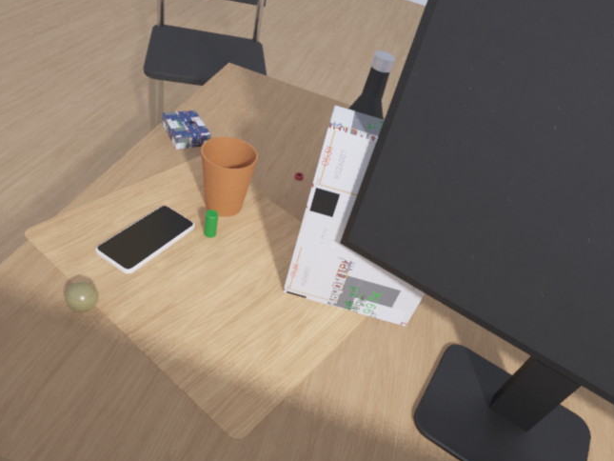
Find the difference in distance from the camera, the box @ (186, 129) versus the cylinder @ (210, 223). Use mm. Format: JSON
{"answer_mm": 186}
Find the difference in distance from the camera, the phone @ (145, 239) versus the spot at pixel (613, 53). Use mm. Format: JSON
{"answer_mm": 361}
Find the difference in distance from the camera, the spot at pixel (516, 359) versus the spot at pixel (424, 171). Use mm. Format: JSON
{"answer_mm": 219}
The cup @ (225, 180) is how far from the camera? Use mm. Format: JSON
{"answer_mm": 759}
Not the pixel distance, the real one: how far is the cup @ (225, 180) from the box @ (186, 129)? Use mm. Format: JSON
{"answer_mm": 242}
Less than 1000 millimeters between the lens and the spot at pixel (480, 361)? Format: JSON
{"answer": true}
